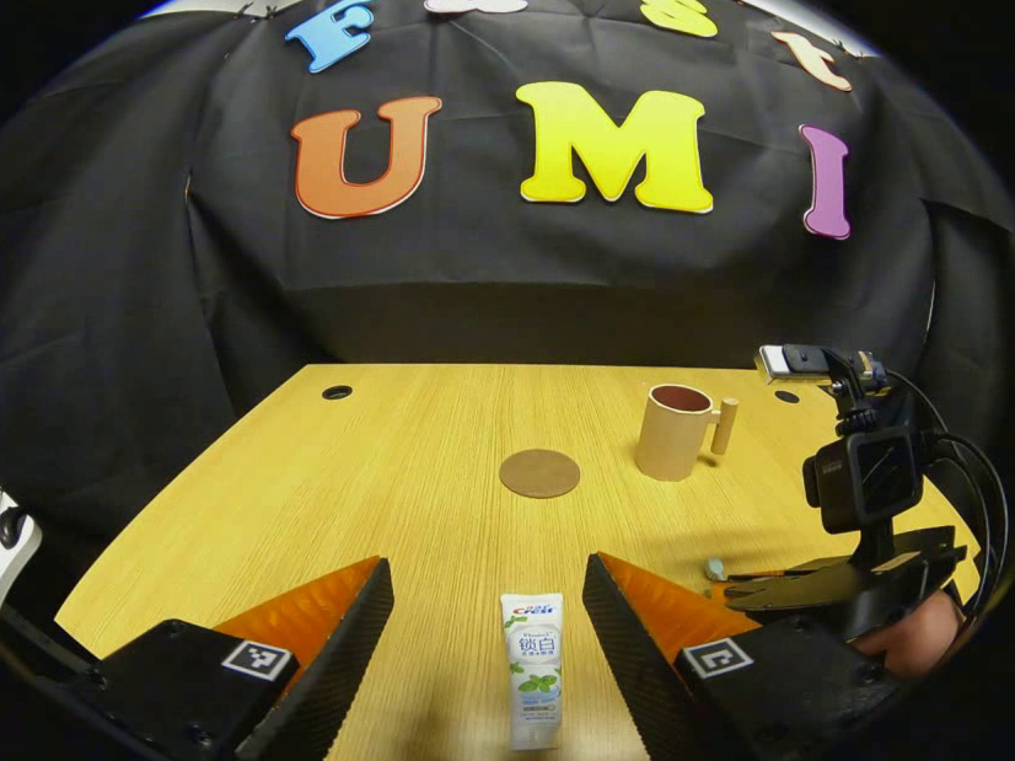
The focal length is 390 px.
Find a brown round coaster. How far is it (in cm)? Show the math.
Position in the image: (538, 472)
Edges: (500, 473), (580, 473)
Size in pixels = 580 - 500 = 80 px
Physical size ~ 8.8 cm
Depth = focal length * physical size / size in pixels = 390 * 8.8 / 80 = 42.9 cm
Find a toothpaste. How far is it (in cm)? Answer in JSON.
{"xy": [532, 614], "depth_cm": 25.9}
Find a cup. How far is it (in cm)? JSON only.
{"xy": [659, 450], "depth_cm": 39.3}
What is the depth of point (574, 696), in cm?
19.3
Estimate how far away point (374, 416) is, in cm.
54.5
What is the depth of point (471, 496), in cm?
39.3
